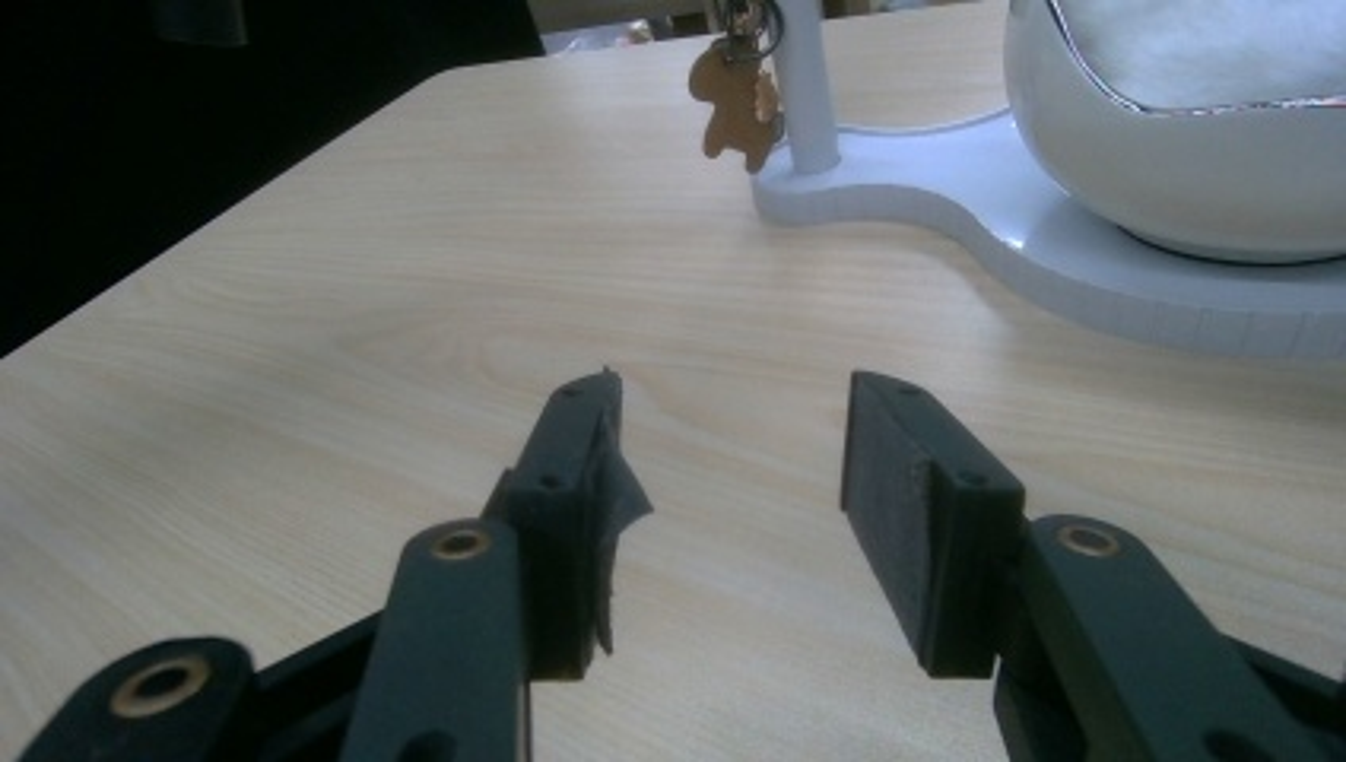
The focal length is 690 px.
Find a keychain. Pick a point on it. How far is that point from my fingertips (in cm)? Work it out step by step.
Where the fingertips would meet: pixel (726, 421), depth: about 11.2 cm
Keychain: pixel (731, 84), depth: about 26.6 cm
Forward = object depth - fingertip depth = 26.6 - 11.2 = 15.4 cm
Right of the fingertips: about 1.4 cm
Down from the fingertips: about -12.1 cm
Straight-line distance = sqrt(forward^2 + right^2 + down^2) = sqrt(15.4^2 + 1.4^2 + (-12.1)^2) = 19.6 cm
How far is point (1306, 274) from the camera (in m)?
0.172
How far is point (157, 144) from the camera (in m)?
0.799
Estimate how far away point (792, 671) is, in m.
0.153
